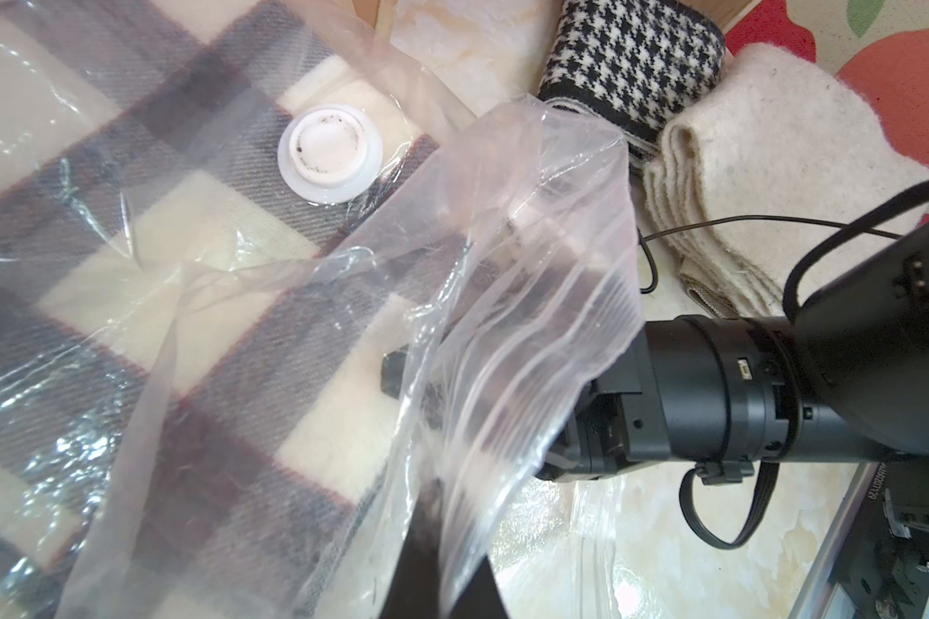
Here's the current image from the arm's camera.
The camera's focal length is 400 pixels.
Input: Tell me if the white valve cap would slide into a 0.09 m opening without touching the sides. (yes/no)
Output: Yes.
